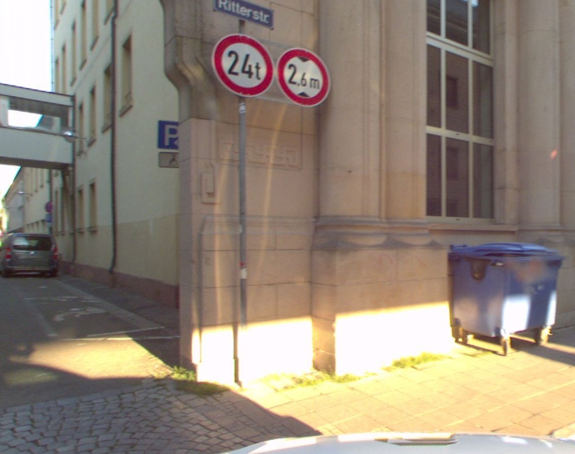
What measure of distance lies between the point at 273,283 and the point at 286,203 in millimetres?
867

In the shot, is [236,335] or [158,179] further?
[158,179]

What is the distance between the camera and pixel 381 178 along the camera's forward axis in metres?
5.66

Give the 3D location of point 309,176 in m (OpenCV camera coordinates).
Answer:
(0.29, -0.56, 5.68)

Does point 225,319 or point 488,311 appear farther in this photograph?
point 488,311

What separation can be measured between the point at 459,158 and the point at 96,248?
53.7ft

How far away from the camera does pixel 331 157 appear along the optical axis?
5.42 m

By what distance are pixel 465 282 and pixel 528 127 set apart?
2.89 metres

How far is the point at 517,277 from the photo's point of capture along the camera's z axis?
5566 mm

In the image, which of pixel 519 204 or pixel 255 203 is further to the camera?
pixel 519 204

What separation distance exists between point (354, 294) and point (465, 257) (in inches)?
71.3

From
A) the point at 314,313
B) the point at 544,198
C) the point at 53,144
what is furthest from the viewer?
the point at 53,144

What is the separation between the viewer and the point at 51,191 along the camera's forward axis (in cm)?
2976

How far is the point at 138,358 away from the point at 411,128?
4.22 m

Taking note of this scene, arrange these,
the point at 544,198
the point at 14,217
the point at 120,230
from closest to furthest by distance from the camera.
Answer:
the point at 544,198 → the point at 120,230 → the point at 14,217

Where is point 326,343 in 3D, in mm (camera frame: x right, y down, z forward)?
(442, 1224, 5275)

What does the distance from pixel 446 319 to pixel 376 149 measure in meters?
2.22

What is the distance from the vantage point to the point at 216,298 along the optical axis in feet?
16.6

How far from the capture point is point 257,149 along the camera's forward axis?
214 inches

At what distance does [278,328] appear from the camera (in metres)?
5.32

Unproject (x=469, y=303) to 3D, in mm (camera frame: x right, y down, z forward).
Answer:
(2348, 980, 6036)

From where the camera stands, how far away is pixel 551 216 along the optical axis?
277 inches

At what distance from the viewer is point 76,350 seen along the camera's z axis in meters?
6.87
